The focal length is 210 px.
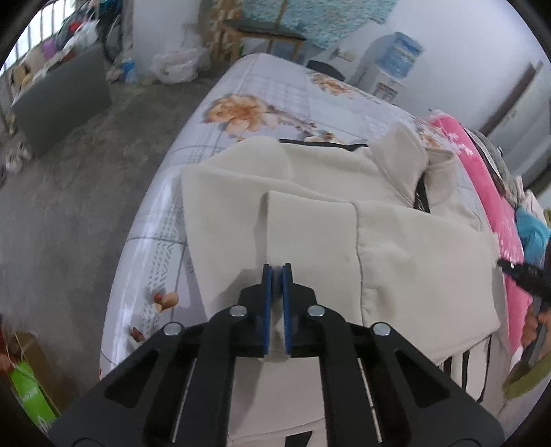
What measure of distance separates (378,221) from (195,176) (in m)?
0.15

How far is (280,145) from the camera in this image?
0.570ft

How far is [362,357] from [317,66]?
63.17 inches

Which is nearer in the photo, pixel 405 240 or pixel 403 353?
pixel 403 353

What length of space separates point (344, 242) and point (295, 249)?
0.127 ft

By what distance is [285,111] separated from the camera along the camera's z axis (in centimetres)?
24.7

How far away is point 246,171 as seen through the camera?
0.504ft

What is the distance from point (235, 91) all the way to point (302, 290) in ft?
0.85

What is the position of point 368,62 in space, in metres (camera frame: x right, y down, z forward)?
(0.774, -1.331, 1.297)

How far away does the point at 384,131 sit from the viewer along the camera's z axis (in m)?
0.31

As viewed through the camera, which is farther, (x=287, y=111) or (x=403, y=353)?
(x=287, y=111)

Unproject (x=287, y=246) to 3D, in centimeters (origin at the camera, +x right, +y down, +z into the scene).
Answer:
(0.6, 1.7, 13.4)

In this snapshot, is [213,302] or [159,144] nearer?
[213,302]

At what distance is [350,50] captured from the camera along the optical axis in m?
1.25

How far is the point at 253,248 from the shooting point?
13.1 centimetres

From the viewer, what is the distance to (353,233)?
0.497 ft

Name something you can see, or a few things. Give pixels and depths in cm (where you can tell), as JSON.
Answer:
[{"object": "floral bed sheet", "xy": [262, 103], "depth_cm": 24.1}, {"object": "cream garment", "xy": [310, 220], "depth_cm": 14.5}, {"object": "water dispenser", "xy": [396, 65]}]

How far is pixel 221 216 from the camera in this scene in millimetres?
134
